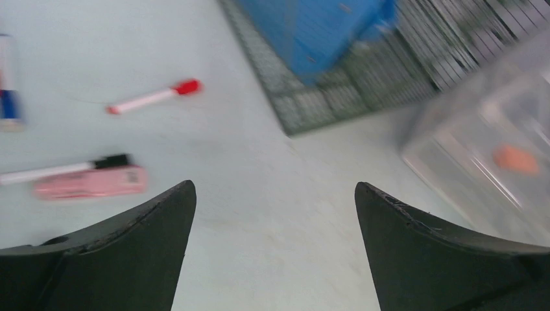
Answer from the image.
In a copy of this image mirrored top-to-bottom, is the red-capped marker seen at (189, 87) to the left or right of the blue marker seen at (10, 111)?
right

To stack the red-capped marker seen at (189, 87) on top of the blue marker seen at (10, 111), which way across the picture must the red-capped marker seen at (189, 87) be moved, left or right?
left

